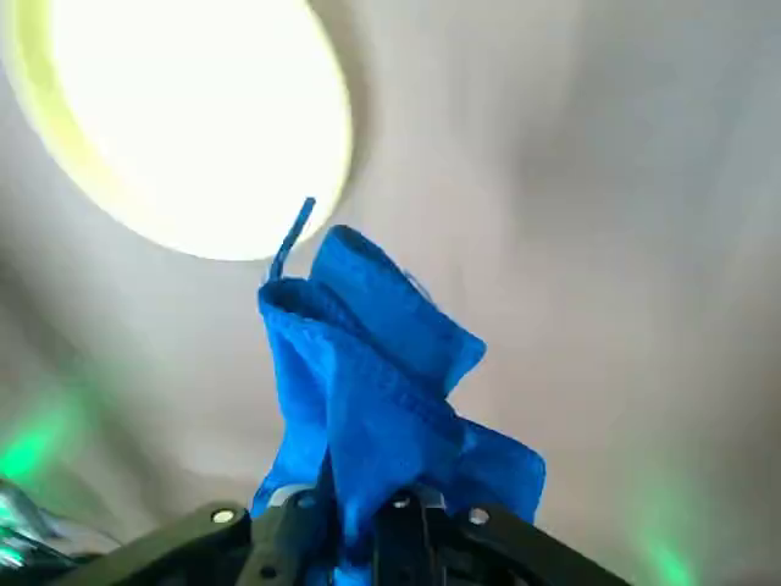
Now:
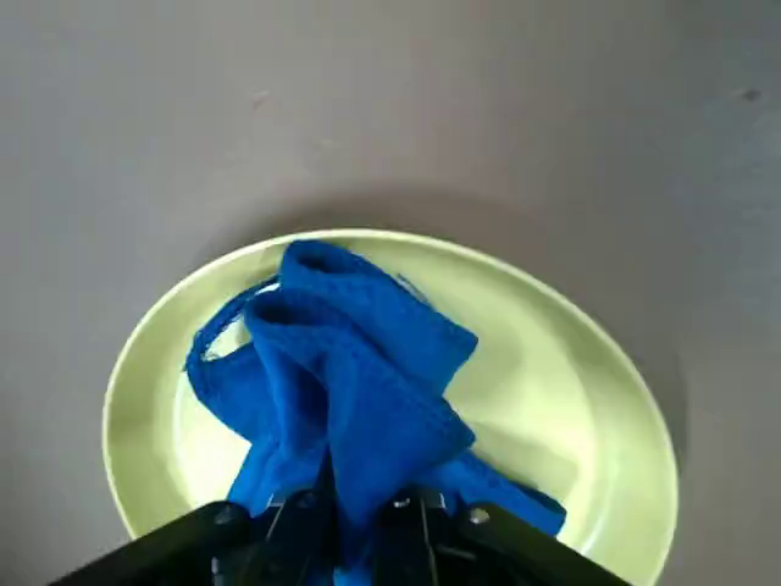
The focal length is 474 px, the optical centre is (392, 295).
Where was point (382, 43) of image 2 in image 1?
out of view
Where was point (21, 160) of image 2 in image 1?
out of view
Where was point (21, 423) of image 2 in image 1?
out of view
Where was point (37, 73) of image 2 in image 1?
out of view
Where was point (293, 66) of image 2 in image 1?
out of view
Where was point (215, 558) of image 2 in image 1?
on the gripper
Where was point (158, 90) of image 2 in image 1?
out of view
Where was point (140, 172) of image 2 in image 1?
out of view
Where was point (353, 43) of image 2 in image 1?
out of view
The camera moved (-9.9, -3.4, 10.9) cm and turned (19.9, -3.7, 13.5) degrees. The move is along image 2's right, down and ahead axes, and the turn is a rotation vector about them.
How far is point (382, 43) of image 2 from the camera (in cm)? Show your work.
Same point in image 1: out of view, so can't triangulate
Estimated depth ≈ 12.3 cm
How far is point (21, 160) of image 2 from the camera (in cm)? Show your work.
Same point in image 1: out of view, so can't triangulate
Estimated depth ≈ 15.1 cm
